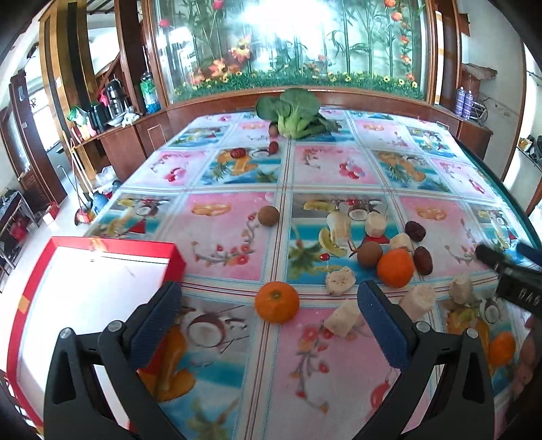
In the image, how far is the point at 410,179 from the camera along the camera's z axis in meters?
0.26

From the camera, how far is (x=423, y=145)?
14.17 inches

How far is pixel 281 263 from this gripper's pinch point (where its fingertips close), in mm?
57

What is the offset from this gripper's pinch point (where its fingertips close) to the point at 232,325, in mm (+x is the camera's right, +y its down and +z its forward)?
(-28, 45, 17)

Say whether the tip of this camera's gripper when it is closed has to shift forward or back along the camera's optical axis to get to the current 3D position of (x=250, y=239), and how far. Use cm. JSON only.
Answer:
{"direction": "forward", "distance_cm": 8.0}

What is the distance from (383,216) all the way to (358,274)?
8.8 centimetres

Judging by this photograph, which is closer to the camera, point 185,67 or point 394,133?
point 394,133

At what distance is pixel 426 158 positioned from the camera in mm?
316

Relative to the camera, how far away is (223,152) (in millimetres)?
369

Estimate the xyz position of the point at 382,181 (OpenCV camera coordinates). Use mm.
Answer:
(163, -60, 262)

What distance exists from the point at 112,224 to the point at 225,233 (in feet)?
0.59

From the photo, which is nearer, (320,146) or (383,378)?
(383,378)

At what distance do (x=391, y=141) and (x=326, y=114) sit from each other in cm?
18.0

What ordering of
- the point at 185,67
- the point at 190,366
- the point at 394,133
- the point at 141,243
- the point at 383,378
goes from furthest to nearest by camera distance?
1. the point at 185,67
2. the point at 394,133
3. the point at 141,243
4. the point at 190,366
5. the point at 383,378

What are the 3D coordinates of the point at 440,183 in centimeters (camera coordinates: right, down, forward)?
(28.4, -6.6, 25.3)

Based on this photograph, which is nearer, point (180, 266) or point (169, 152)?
point (180, 266)

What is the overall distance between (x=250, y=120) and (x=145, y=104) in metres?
1.11

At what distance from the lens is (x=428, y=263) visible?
151 mm

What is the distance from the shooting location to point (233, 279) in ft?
0.59

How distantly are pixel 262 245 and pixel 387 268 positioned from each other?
117mm

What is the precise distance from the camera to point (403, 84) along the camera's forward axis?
88.6 centimetres

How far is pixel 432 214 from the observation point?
20.9 centimetres

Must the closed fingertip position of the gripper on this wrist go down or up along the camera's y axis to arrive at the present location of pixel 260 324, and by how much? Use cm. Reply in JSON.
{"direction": "down", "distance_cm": 4.3}

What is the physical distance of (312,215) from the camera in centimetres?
22.8

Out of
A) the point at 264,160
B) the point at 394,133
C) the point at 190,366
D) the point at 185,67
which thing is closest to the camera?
the point at 190,366

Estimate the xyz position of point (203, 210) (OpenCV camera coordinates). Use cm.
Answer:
(-8.2, -1.7, 25.2)

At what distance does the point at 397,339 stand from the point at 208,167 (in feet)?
1.11
